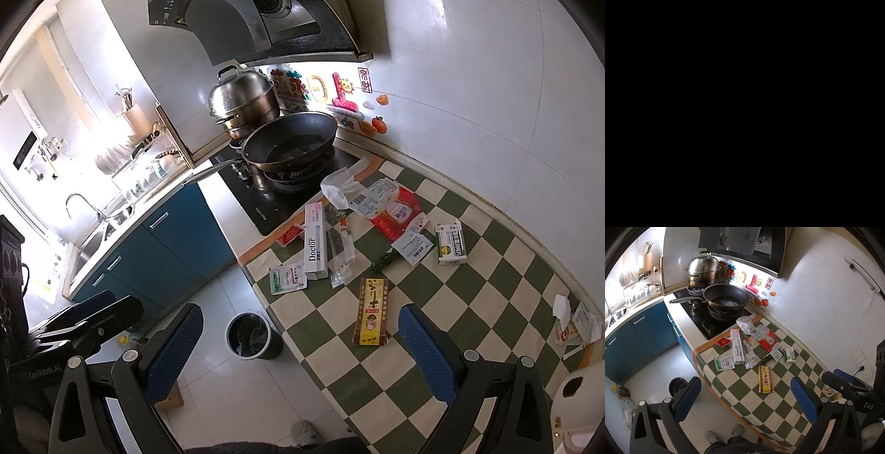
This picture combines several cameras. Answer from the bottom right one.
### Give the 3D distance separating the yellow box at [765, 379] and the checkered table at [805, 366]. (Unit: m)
0.336

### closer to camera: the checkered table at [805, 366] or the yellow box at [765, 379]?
yellow box

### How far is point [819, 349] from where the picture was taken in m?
0.599

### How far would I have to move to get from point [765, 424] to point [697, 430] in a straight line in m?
0.907

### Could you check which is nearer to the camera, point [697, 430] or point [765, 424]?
point [765, 424]

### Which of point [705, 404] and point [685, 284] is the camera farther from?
point [705, 404]

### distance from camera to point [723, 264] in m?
0.777

